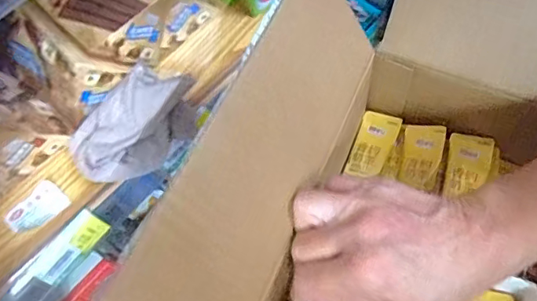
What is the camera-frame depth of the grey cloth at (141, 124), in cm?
54.2
